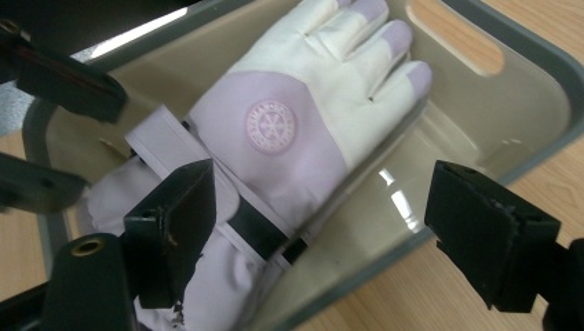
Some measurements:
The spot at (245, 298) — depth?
I'd estimate 14 centimetres.
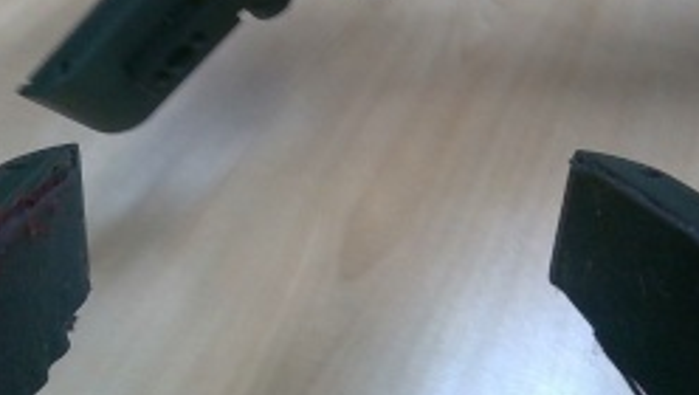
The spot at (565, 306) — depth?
I'd estimate 23 centimetres.
